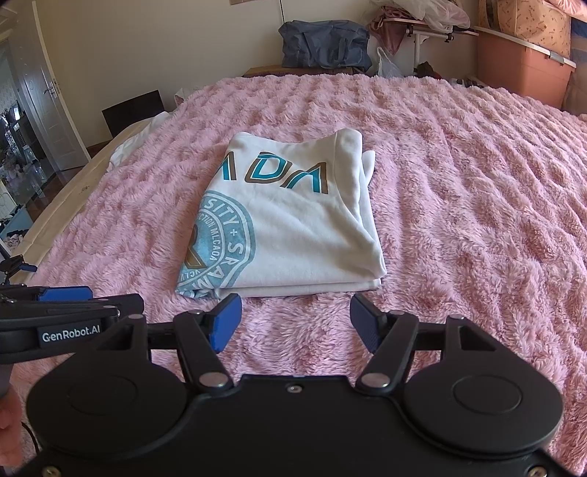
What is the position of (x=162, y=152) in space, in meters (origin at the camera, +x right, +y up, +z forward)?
(-0.314, 0.201, 0.574)

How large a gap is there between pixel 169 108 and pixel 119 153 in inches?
53.36

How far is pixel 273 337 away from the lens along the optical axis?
10.41 inches

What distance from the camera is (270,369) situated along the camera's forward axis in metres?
0.24

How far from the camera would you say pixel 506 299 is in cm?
24.1

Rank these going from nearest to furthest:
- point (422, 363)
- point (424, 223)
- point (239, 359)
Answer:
point (422, 363) < point (239, 359) < point (424, 223)

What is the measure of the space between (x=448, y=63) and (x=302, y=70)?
921mm

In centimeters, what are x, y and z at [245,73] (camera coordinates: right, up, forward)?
(-33.3, 110.8, 159.6)

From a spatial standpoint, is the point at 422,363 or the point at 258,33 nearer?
the point at 422,363

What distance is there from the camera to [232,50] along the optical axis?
149.7 cm

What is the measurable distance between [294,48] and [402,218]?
4.573 ft

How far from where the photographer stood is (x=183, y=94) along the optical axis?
164.8 centimetres

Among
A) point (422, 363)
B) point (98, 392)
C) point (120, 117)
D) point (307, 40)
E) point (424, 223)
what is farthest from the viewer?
point (120, 117)

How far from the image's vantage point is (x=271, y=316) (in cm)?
28.3

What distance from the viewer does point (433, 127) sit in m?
0.49

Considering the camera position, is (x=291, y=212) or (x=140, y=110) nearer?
(x=291, y=212)

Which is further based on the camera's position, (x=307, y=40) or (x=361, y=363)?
(x=307, y=40)

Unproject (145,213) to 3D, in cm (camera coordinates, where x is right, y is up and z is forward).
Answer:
(-26.2, 4.1, 42.9)

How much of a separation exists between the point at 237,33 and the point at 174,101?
73.7 centimetres

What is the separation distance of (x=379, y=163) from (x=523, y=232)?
260 mm

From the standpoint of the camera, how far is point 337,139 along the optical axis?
411 mm

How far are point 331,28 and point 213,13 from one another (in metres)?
0.82

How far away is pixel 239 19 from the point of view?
4.383 feet
